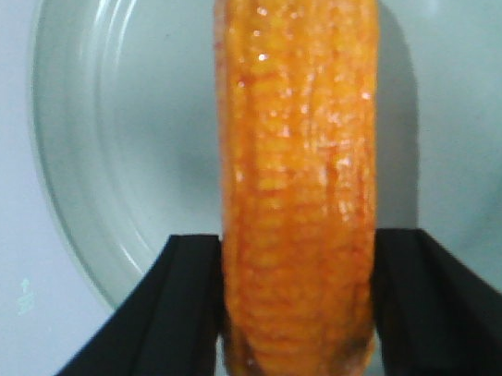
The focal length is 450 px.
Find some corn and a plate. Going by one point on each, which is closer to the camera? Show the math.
Corn: at (296, 20), depth ≈ 10.1 cm
Plate: at (481, 90), depth ≈ 14.0 cm
Depths: 10.1 < 14.0
Closer to the camera: corn
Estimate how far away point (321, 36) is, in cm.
10.1
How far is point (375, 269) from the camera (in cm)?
11.1
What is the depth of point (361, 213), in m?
0.106
